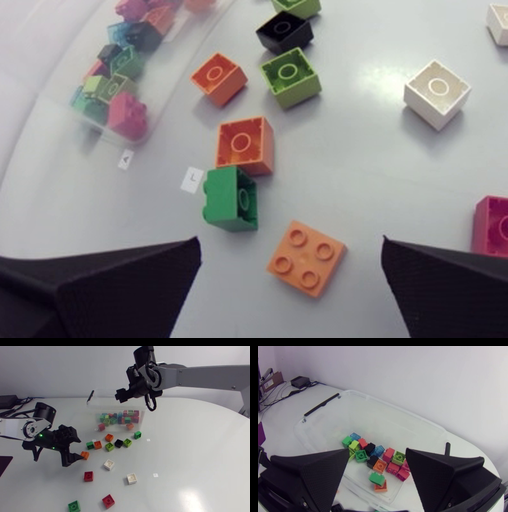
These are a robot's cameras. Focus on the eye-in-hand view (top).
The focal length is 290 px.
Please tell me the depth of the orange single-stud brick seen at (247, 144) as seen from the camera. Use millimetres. 187 mm, roughly.
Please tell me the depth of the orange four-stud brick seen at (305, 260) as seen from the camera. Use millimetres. 145 mm, roughly.
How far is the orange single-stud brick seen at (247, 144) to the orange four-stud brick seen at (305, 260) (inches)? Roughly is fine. approx 3 in
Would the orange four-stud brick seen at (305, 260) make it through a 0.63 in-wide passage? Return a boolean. False
